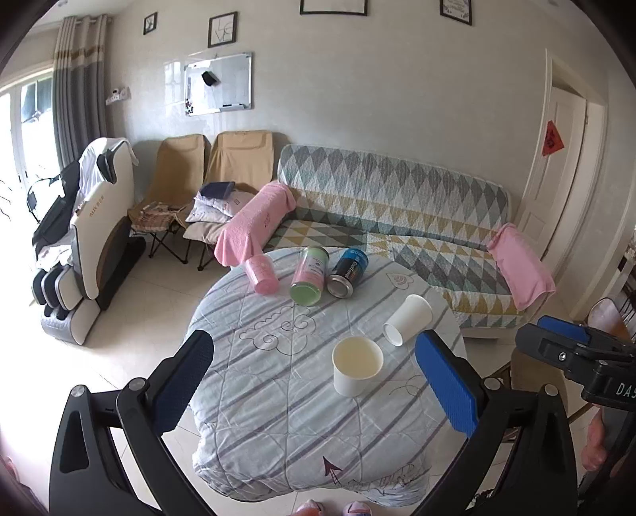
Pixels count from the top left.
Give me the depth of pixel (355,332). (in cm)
46.1 cm
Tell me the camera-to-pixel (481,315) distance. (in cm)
101.9 cm
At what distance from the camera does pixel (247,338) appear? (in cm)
43.5 cm
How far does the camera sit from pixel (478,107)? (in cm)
109.6 cm
